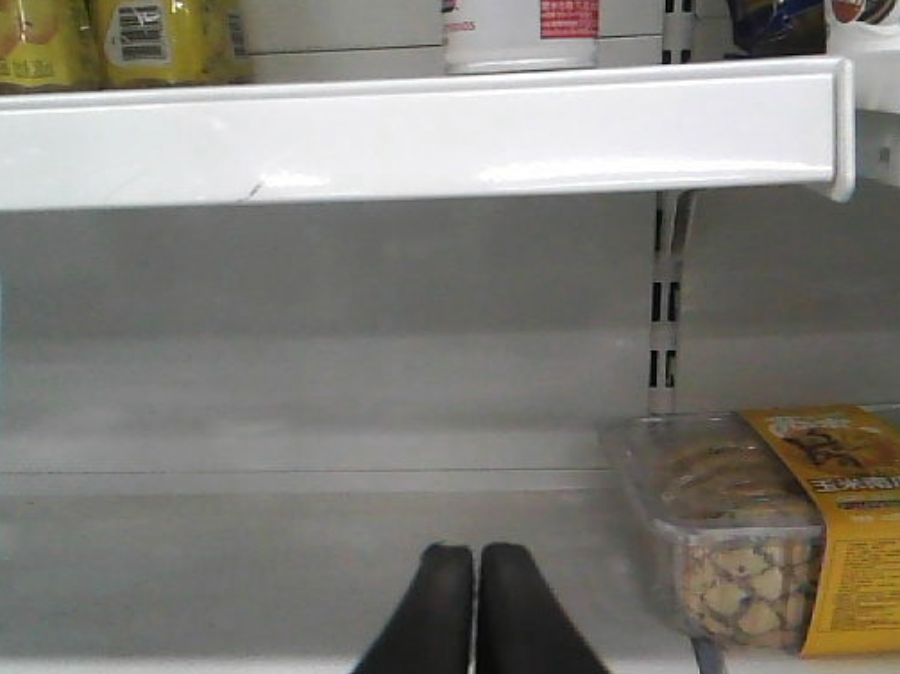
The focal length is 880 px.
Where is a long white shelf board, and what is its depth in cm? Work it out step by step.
Position in the image: (721, 122)
Opposite edges: (378, 81), (380, 197)
Size in the image = sqrt((380 - 378)^2 + (197 - 81)^2) = 116 px
Actual size: about 3.1 cm
Depth = focal length * actual size / size in the image = 880 * 3.1 / 116 = 23.5 cm
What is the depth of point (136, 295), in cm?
64.7
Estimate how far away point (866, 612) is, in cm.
43.7
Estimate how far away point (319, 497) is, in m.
0.671
